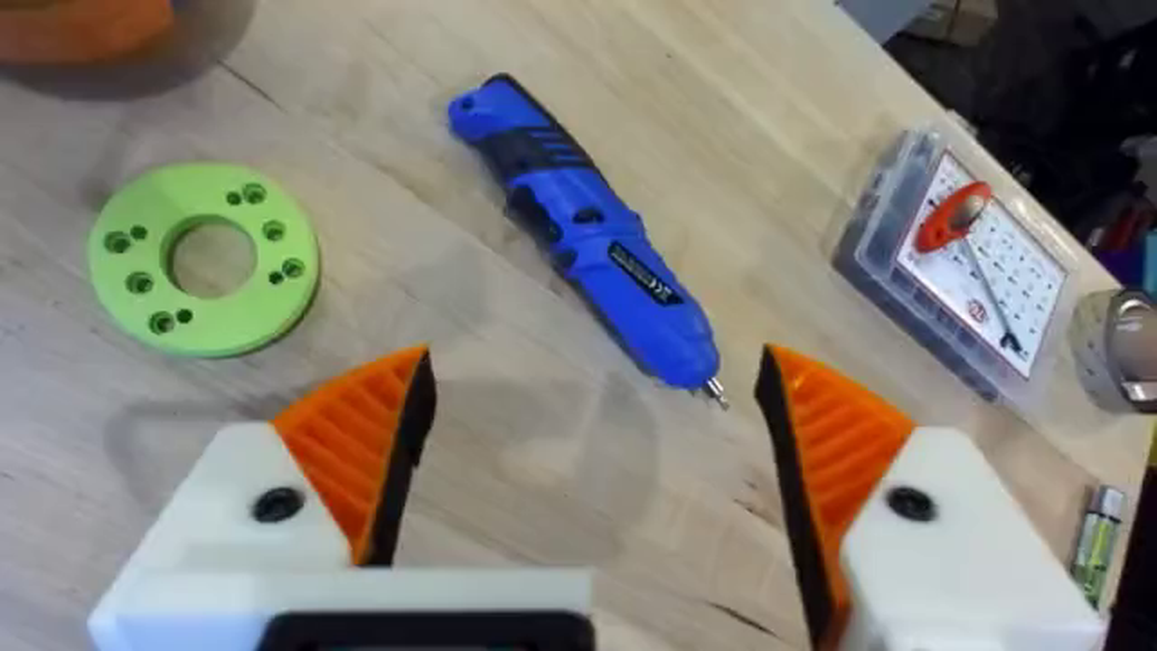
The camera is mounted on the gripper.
Q1. What's the end-to-end length of the screwdriver at (x=588, y=225)? (in centimetres)
A1. 22.6

Q2. Hey, how wide's the screwdriver at (x=588, y=225)? (in centimetres)
A2. 5.4

Q3. Distance of the screwdriver at (x=588, y=225) relative to the disc at (x=205, y=257)? (in centimetres)
A3. 18.4

Q4. How far off is the screwdriver at (x=588, y=225) from whoever took this picture? (in centimetres)
A4. 35.0

